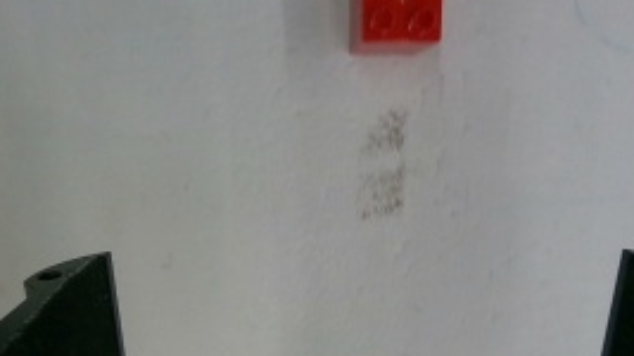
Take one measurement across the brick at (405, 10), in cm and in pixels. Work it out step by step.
Physical size: about 3.5 cm
Edges: (352, 10), (440, 10)
Size in pixels = 440 - 352 = 88 px
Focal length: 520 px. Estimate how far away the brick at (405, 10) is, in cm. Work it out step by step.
Depth = focal length * physical size / size in pixels = 520 * 3.5 / 88 = 20.7 cm
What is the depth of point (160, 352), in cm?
27.2
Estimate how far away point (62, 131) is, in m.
0.243
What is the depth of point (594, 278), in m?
0.280
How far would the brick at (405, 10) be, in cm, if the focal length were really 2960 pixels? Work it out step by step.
Depth = focal length * physical size / size in pixels = 2960 * 3.5 / 88 = 117.7 cm
